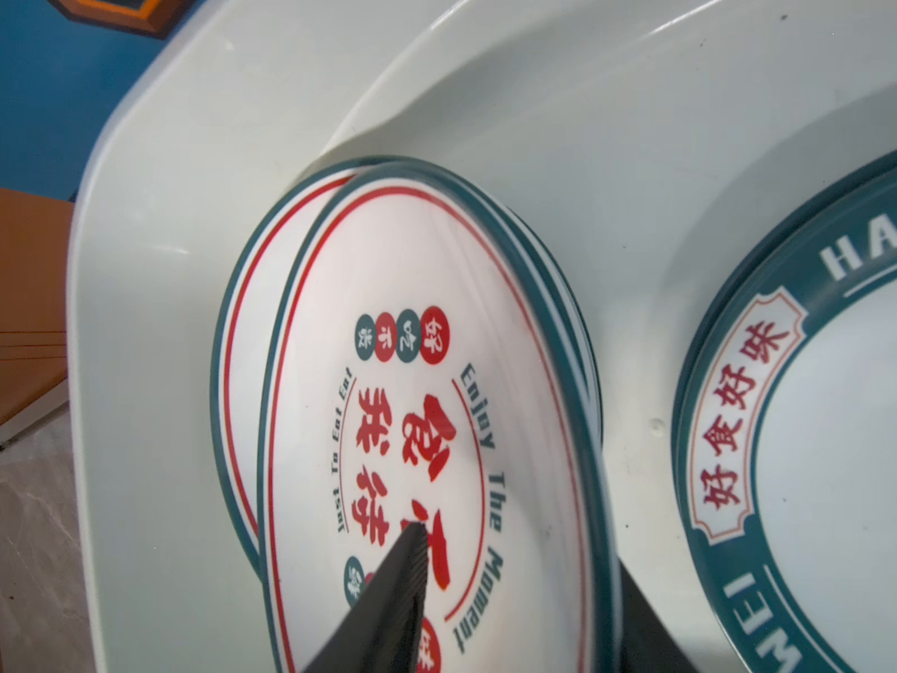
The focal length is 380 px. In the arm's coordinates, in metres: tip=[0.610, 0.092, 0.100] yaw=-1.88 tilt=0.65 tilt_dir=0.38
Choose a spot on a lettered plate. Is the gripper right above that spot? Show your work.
Lettered plate: at (861, 440)
Going straight down, the gripper lands at: (511, 523)
Gap right in the picture ≈ 0.091 m
Gap up in the picture ≈ 0.018 m
Picture right, in the arm's axes = (cos(yaw), sin(yaw)) = (cos(-1.88), sin(-1.88)) = (-0.304, -0.953)
Picture up, in the arm's axes = (-sin(yaw), cos(yaw)) = (0.953, -0.304)
Move = gap right × picture right + gap up × picture up = 0.091 × (-0.304, -0.953) + 0.018 × (0.953, -0.304) = (-0.011, -0.092) m
Target = tip + move = (0.610, 0.092) + (-0.011, -0.092) = (0.599, 0.000) m
Distance to move = √((-0.011)² + (-0.092)²) = 0.093 m
Lined up (within 0.02 m)? 0.093 ≥ 0.02, so no
